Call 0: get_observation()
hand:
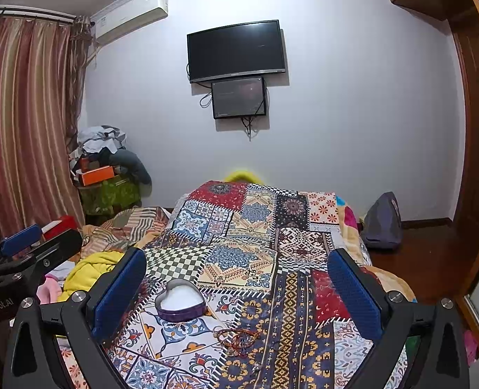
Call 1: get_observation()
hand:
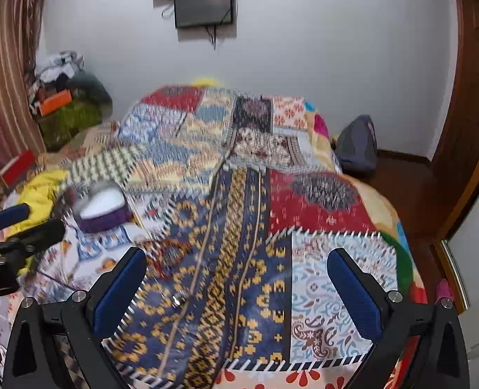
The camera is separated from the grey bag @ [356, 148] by 130 cm.
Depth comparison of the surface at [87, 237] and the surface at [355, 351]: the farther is the surface at [87, 237].
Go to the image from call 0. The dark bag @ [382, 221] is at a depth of 132 cm.
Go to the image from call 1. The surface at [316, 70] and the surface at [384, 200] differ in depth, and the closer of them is the surface at [384, 200].
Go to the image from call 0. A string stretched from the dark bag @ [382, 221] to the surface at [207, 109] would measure 160 cm.
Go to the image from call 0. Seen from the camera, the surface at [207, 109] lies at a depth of 159 cm.
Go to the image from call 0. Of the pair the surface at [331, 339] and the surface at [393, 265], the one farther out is the surface at [393, 265].
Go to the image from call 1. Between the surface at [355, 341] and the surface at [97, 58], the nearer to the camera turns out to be the surface at [355, 341].
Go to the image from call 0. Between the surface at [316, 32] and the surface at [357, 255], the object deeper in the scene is the surface at [316, 32].
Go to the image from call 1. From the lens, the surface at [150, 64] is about 132 cm away.
